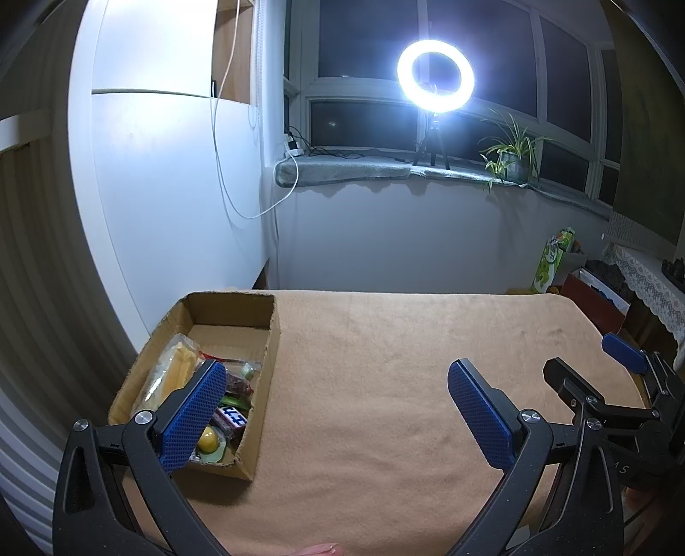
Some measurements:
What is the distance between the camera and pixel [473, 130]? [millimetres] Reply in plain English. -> Maybe 1267 mm.
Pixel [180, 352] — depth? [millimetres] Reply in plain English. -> Roughly 244 mm.
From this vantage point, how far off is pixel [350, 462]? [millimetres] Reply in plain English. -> Around 229 mm.
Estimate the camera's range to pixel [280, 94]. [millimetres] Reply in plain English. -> The depth is 815 mm.
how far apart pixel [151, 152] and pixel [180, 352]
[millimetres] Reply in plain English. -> Roughly 271 mm in a straight line.
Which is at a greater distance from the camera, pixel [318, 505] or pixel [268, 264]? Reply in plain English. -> I'd go with pixel [268, 264].
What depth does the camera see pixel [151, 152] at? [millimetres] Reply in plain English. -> Roughly 263 mm from the viewpoint.
